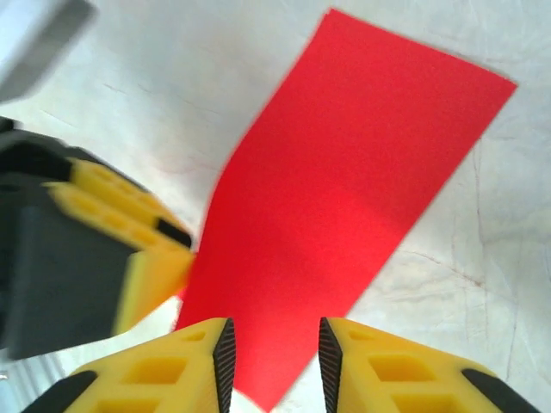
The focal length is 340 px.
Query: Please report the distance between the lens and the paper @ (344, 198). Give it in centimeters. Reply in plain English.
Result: In this image, the depth of the paper @ (344, 198) is roughly 16.2 cm.
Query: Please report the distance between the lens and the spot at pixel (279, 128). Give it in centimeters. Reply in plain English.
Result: In this image, the depth of the spot at pixel (279, 128) is roughly 18.2 cm.
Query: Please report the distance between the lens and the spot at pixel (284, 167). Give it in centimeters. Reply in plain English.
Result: In this image, the depth of the spot at pixel (284, 167) is roughly 18.0 cm.
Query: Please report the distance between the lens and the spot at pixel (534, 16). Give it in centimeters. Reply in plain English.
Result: In this image, the depth of the spot at pixel (534, 16) is roughly 12.4 cm.
